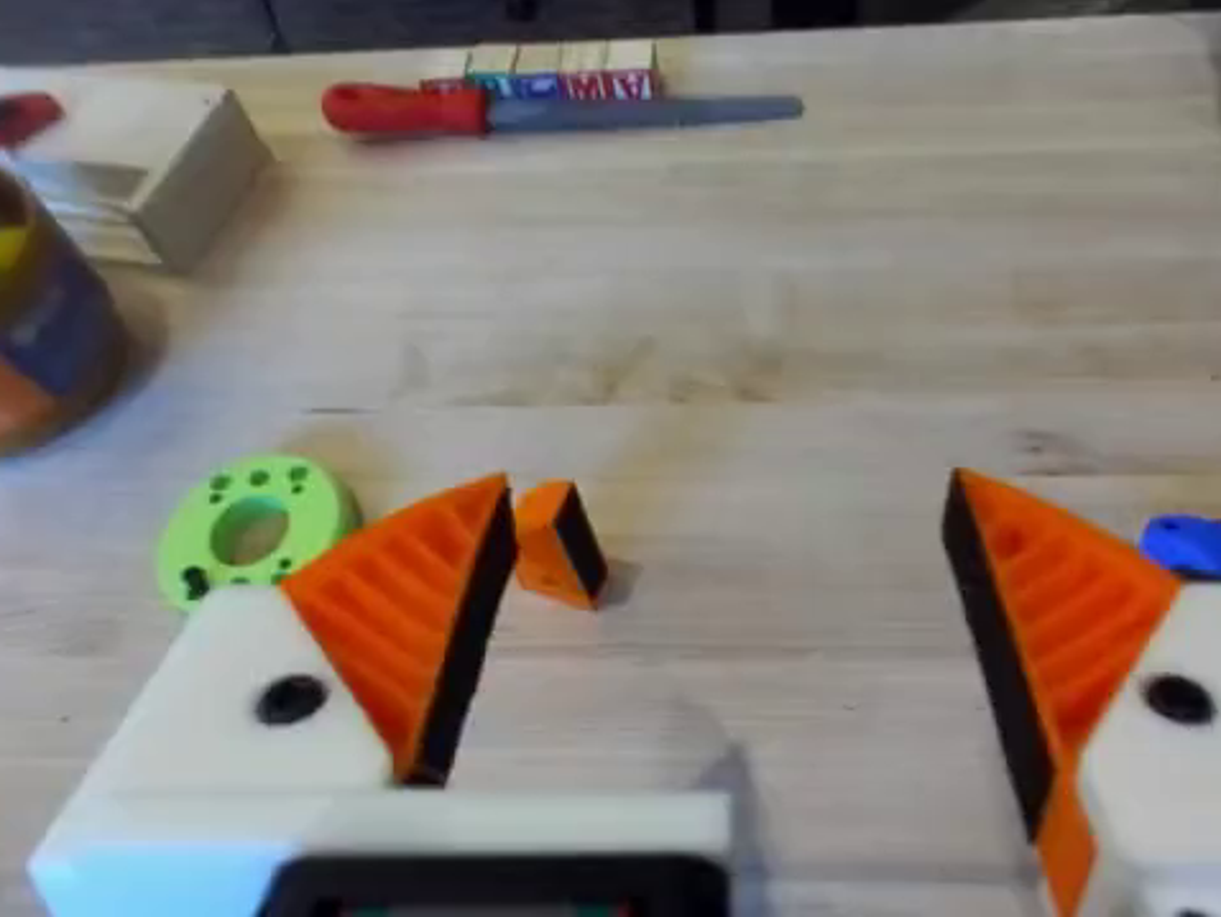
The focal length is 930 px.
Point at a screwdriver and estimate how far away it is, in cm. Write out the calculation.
Position in the image: (374, 111)
Edge pixels: (322, 108), (761, 121)
Size in pixels = sqrt((761 - 322)^2 + (121 - 108)^2) = 439 px
Actual size ≈ 28.0 cm
Distance = focal length * actual size / size in pixels = 930 * 28.0 / 439 = 59.3 cm
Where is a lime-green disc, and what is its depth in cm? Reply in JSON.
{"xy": [272, 512], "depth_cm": 45.9}
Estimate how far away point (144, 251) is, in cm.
55.0
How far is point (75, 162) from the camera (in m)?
0.547
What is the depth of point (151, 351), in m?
0.532
